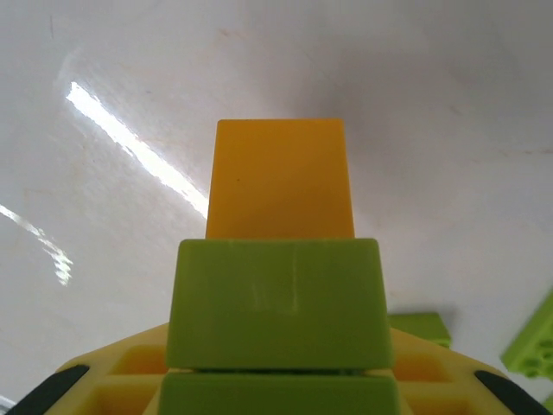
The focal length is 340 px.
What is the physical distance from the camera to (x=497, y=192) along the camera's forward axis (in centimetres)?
15.3

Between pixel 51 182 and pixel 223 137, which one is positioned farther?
pixel 51 182

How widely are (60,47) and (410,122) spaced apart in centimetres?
14.1

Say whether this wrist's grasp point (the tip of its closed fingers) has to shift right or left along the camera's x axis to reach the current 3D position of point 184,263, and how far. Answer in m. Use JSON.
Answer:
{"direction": "left", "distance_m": 0.017}

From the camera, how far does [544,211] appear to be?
157 mm

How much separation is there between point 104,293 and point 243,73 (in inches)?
5.58

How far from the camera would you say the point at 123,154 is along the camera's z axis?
0.488 feet

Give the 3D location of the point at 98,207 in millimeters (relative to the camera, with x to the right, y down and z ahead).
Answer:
(-84, 0, 162)

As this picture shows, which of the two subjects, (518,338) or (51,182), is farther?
(518,338)

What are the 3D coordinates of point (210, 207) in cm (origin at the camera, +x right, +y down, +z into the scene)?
(-1.5, 0.0, 7.8)

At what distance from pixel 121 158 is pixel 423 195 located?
0.137 meters

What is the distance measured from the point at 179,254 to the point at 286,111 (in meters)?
0.094

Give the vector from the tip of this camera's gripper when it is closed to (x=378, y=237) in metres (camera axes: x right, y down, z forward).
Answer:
(0.049, -0.019, 0.072)

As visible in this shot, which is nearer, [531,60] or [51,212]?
[531,60]

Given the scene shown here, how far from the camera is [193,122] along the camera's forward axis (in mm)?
141

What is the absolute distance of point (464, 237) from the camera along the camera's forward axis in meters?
0.165

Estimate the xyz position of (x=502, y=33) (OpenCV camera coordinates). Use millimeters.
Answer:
(83, -64, 123)

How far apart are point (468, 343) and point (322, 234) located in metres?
0.181

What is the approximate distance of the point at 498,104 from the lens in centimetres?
13.5

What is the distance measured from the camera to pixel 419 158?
0.481 feet

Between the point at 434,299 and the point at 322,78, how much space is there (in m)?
0.133

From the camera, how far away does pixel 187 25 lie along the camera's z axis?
12.4cm

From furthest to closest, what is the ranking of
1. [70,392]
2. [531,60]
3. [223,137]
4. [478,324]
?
[478,324], [531,60], [223,137], [70,392]

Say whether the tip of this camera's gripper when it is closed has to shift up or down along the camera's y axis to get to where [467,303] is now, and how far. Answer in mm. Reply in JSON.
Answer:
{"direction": "down", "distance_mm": 19}

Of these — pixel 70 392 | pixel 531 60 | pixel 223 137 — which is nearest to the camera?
pixel 70 392

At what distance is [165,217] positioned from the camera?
163mm

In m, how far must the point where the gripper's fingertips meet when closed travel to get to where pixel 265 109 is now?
0.086
